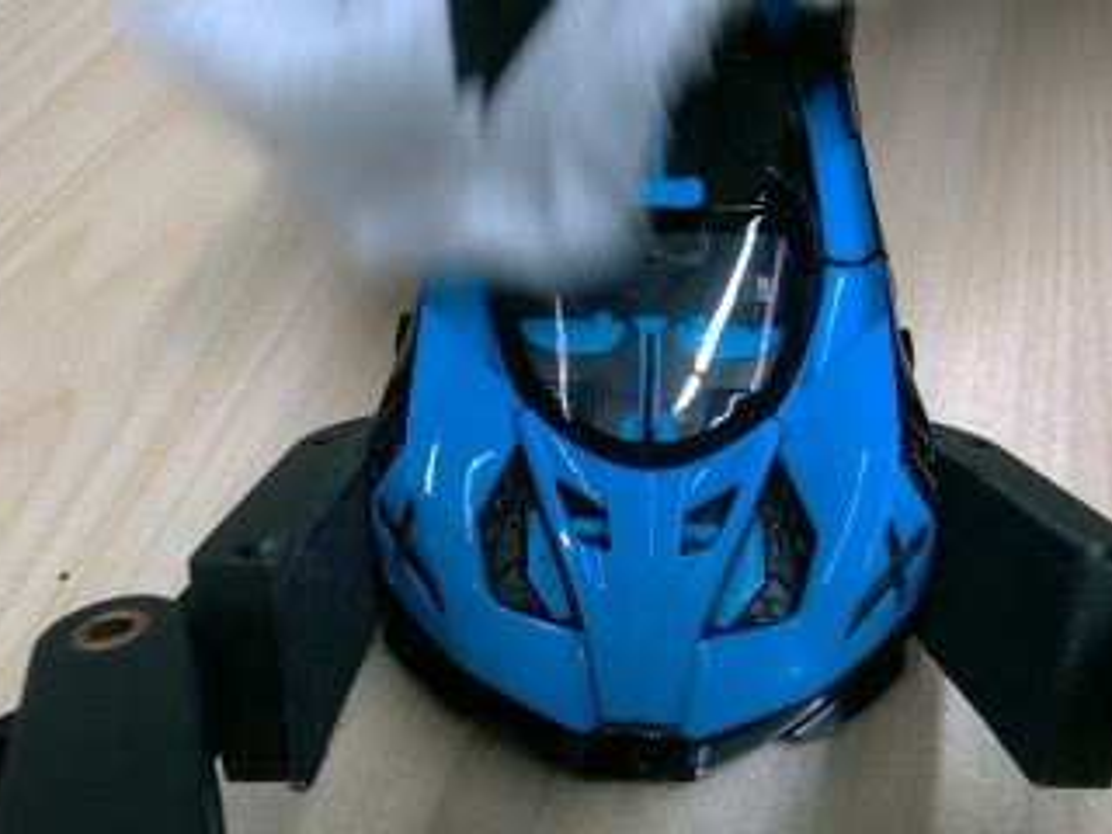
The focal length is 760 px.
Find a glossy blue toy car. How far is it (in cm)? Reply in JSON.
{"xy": [655, 450], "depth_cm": 8.0}
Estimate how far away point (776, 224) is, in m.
0.088
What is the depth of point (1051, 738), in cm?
6.6
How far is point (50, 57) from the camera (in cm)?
16.7
